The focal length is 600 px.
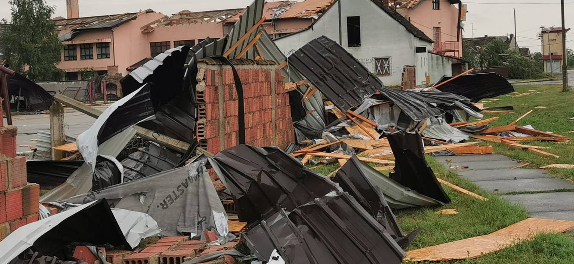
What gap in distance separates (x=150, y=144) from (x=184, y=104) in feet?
2.78

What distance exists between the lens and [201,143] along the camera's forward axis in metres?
7.66

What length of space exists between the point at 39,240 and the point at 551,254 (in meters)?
3.74

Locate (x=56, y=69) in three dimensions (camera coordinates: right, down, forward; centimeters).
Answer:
(-1676, -452, 4460)

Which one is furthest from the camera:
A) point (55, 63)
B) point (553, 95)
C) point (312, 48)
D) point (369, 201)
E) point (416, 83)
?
point (55, 63)

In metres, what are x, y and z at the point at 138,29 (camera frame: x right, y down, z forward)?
(-12.54, -8.70, 51.53)

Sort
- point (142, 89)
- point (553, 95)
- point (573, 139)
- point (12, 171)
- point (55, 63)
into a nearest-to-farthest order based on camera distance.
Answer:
point (12, 171), point (142, 89), point (573, 139), point (553, 95), point (55, 63)

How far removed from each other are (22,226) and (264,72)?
6.02 m

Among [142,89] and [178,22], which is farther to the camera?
[178,22]

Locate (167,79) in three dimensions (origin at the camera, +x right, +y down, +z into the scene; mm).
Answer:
(-1641, -722, 8380)

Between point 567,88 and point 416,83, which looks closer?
point 567,88

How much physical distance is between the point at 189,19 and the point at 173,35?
2719 millimetres

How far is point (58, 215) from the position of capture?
4.54 metres

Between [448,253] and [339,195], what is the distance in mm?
974

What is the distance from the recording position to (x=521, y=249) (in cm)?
459

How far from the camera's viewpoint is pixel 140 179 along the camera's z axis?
5.90 meters

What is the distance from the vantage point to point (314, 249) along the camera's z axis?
415 centimetres

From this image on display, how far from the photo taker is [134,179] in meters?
7.02

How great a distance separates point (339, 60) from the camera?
45.7 feet

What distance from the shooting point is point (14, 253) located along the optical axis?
3994mm

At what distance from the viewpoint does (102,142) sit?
6.92m

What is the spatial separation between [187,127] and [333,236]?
457 cm

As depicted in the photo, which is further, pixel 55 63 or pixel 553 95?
pixel 55 63
